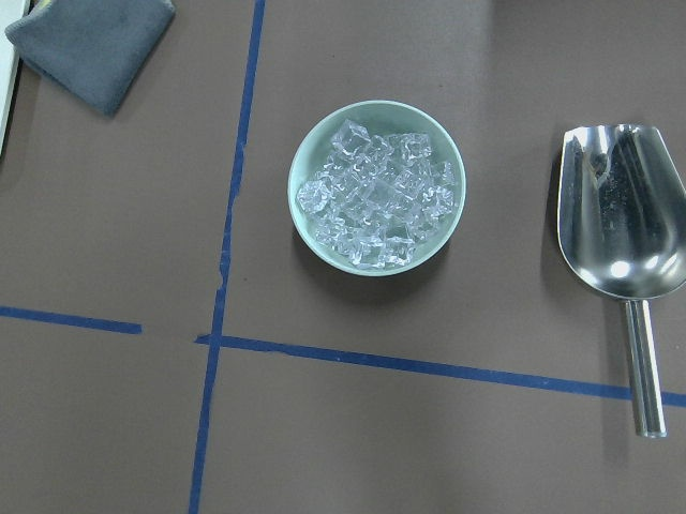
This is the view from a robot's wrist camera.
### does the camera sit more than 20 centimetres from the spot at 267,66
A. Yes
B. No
A

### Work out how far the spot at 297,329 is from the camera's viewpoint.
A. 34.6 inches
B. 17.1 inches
B

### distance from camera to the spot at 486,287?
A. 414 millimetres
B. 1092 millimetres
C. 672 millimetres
A

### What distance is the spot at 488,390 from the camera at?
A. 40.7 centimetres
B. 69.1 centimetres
A

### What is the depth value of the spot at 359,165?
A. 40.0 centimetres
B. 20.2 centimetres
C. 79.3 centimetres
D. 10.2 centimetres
A

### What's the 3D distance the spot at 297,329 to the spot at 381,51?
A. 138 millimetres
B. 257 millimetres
B

